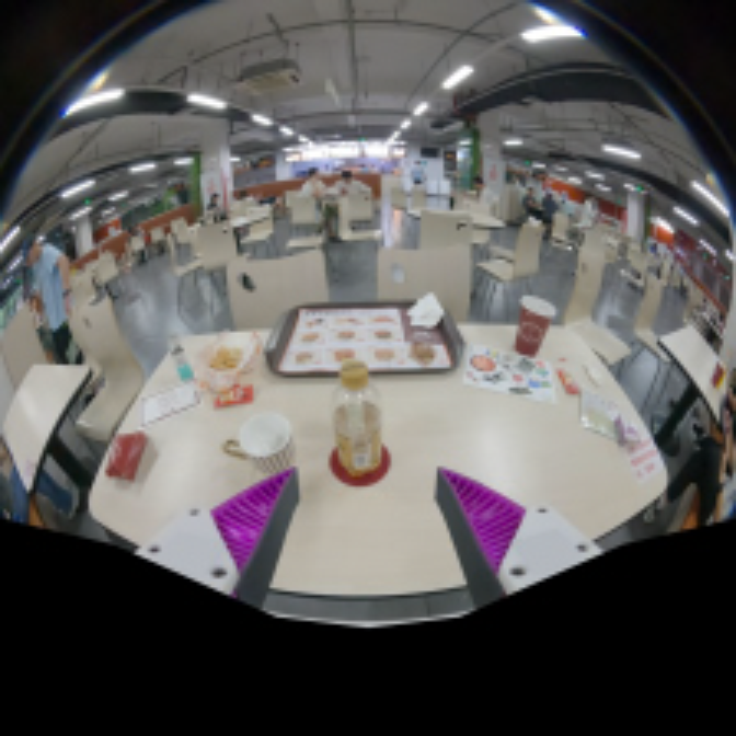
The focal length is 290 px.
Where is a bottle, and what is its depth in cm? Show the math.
Location: (356, 405)
Edges: (333, 418), (379, 418)
Size in the image = 379 - 333 = 46 px
Physical size ≈ 5.0 cm
Depth = focal length × physical size / size in the image = 290 × 5.0 / 46 = 31.5 cm
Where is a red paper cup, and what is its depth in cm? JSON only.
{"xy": [533, 317], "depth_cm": 53.5}
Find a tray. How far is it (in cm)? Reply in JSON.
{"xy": [445, 333], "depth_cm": 64.6}
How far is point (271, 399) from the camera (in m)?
0.514
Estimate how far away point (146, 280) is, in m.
3.850
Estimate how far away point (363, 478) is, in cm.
38.4
